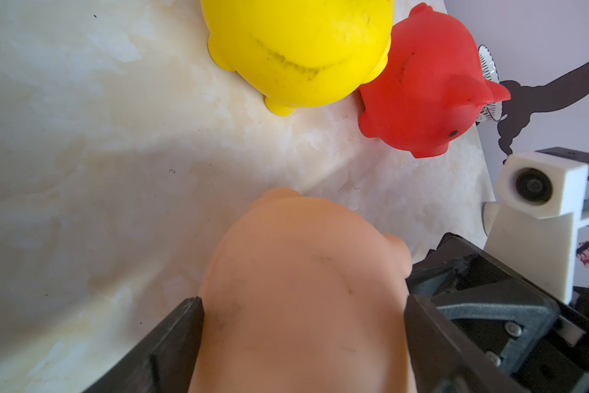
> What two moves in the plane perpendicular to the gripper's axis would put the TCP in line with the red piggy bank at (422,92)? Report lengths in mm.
Right: 99 millimeters; up: 53 millimeters.
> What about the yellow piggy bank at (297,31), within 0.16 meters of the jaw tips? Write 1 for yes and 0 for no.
1
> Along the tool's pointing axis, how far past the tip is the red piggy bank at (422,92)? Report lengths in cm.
14.4 centimeters.
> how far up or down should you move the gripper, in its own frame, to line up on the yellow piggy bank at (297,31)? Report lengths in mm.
Up: 92 millimeters.
